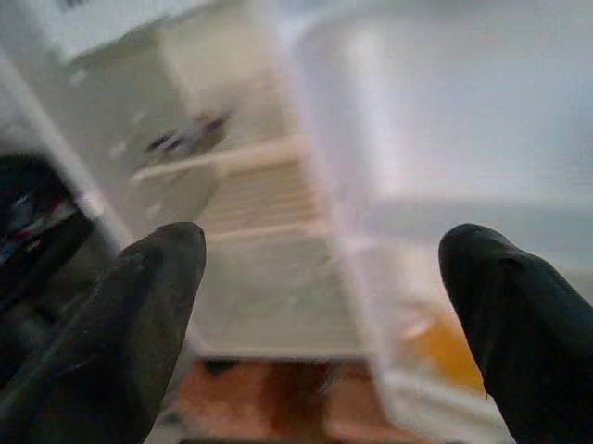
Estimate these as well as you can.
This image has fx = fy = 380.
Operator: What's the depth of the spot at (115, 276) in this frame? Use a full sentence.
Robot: The camera is separated from the spot at (115, 276) by 68 millimetres.
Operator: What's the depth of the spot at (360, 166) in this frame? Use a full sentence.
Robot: The camera is separated from the spot at (360, 166) by 352 millimetres.
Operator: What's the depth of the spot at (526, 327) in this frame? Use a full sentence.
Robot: The camera is separated from the spot at (526, 327) by 66 millimetres.
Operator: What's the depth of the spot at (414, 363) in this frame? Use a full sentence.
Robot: The camera is separated from the spot at (414, 363) by 484 millimetres.
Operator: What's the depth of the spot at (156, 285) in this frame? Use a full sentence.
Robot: The camera is separated from the spot at (156, 285) by 69 millimetres.
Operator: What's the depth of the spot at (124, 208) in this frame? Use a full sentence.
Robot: The camera is separated from the spot at (124, 208) by 654 millimetres.
